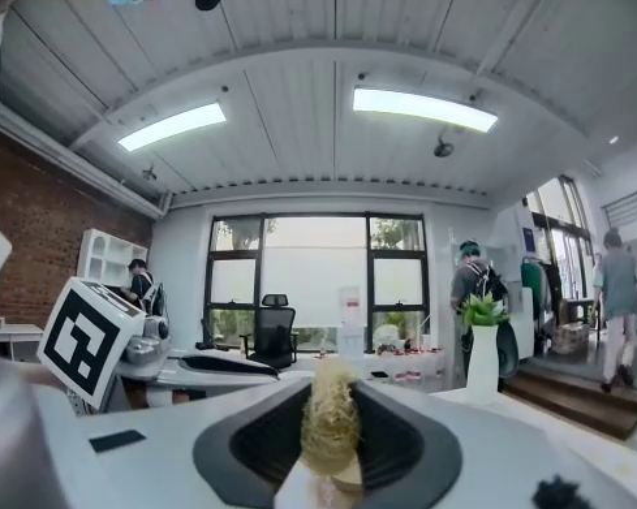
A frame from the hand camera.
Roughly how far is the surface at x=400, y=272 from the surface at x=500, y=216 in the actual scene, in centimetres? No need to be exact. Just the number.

224

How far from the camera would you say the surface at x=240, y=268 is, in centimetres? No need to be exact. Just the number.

308

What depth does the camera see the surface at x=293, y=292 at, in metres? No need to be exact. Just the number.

2.94

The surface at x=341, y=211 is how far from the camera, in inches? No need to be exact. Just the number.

125

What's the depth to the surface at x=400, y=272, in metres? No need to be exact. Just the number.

2.90

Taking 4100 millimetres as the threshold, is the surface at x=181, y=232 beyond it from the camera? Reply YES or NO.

NO.

